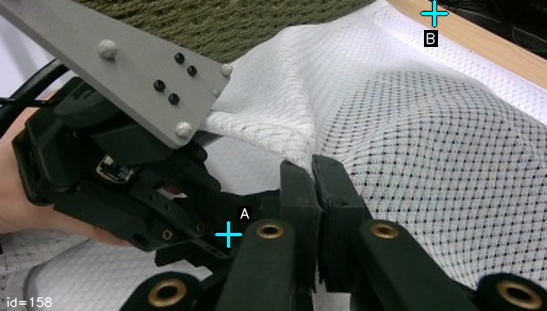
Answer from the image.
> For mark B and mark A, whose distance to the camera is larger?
mark B
